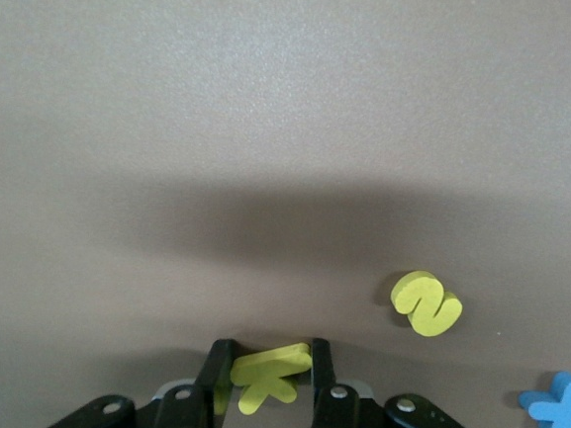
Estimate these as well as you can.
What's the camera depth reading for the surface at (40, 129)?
roughly 5.5 inches

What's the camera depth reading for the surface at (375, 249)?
roughly 5.7 inches

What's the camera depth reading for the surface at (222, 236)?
roughly 5.7 inches

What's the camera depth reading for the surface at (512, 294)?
roughly 5.8 inches

